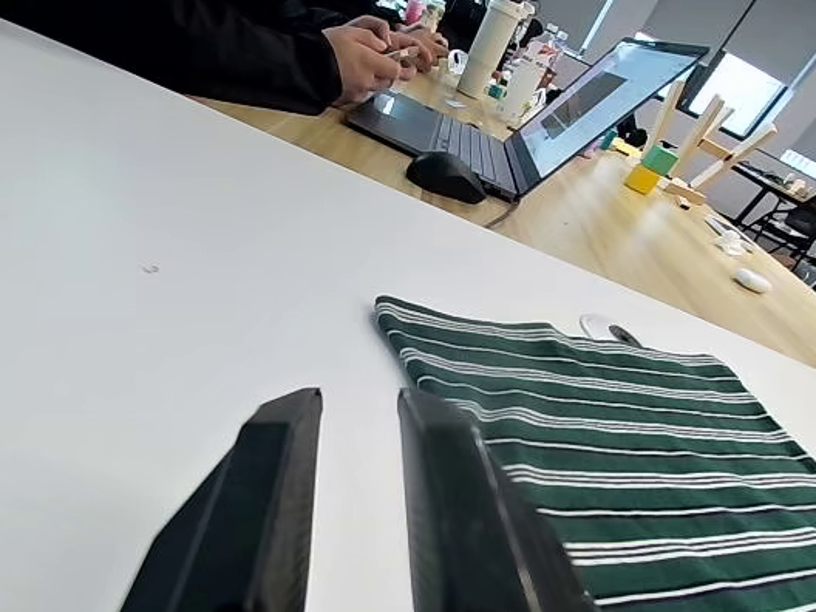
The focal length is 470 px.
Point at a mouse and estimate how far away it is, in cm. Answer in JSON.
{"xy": [442, 173], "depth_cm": 50.5}
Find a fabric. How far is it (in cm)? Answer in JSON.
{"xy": [685, 507], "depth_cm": 24.0}
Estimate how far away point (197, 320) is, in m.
0.22
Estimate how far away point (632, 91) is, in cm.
54.3
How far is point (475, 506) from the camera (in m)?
0.06
